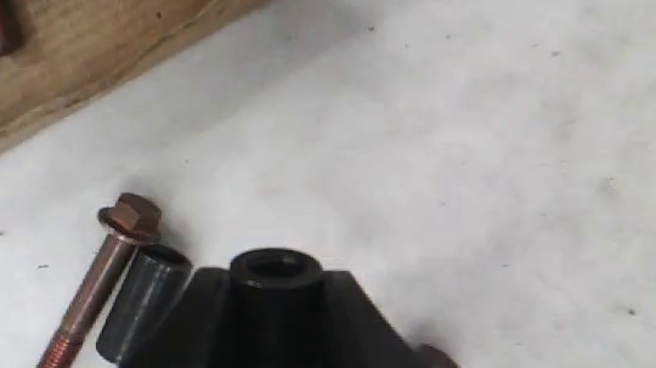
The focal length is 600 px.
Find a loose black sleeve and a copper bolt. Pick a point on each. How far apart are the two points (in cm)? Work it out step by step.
Loose black sleeve: pixel (140, 305), depth: about 17.5 cm
Copper bolt: pixel (88, 305), depth: about 18.1 cm
Gap in the image plane: about 1.7 cm
Depth gap = 18.1 - 17.5 = 0.6 cm
Straight-line distance = sqrt(gap in the image plane^2 + depth gap^2) = sqrt(1.7^2 + 0.6^2) = 1.8 cm
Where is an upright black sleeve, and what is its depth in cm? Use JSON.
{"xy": [273, 361], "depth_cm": 10.6}
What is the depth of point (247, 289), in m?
0.10
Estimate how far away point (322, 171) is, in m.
0.19
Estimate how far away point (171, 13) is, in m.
0.18
